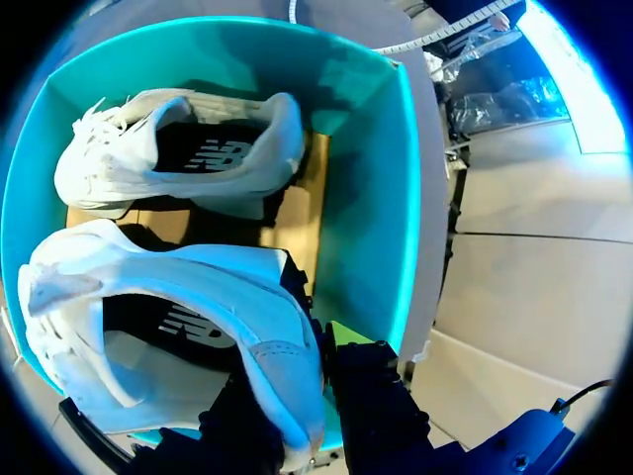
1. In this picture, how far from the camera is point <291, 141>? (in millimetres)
110
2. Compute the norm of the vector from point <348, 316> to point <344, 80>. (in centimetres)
19.5
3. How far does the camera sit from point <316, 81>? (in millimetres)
141
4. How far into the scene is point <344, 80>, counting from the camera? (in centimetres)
13.5
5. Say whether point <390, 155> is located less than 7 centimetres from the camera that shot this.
no
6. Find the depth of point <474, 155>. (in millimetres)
1285
